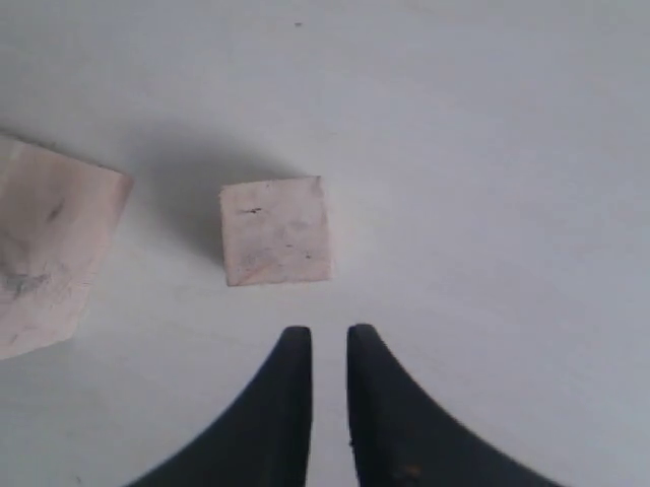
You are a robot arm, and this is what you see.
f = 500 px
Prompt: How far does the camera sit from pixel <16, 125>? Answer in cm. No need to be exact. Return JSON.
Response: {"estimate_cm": 24}

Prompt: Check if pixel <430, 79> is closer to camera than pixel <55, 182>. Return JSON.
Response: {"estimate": false}

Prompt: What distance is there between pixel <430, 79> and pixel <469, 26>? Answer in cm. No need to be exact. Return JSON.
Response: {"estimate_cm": 3}

